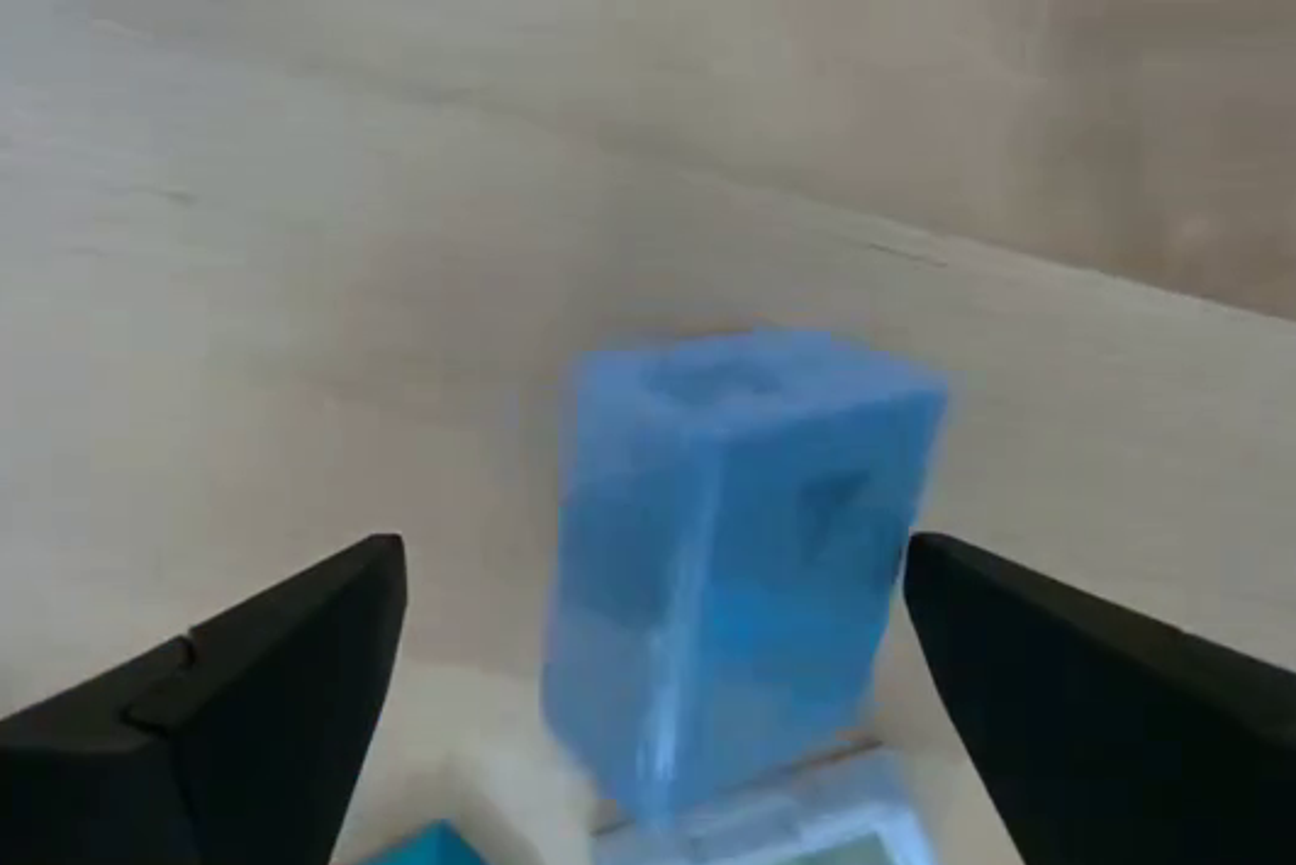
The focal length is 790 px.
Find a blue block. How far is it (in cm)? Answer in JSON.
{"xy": [746, 437], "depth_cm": 8.8}
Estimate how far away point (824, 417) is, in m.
0.09
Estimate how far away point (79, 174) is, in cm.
11.3
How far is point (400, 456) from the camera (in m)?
0.13
